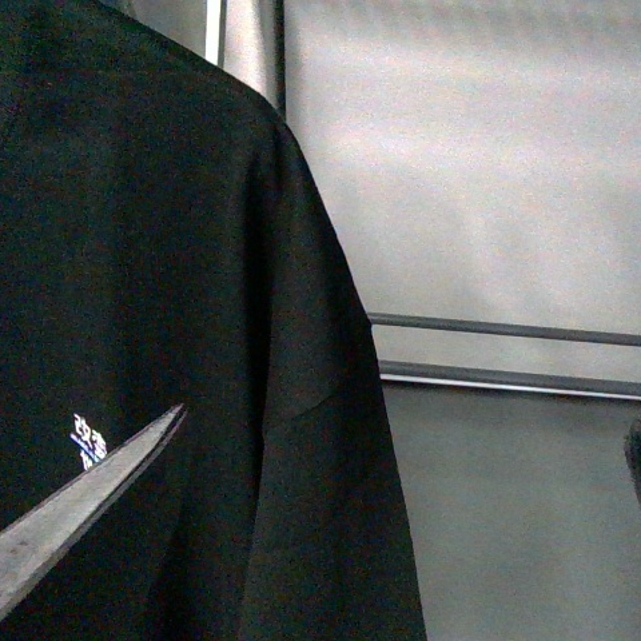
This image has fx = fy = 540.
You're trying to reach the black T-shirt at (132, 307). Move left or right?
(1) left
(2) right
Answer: 1
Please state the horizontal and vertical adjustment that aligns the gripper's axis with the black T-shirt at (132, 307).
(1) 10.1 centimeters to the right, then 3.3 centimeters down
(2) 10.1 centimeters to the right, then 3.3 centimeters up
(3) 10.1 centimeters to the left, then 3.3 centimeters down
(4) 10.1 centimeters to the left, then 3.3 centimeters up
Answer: 3
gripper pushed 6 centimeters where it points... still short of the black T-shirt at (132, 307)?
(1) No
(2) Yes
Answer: 2
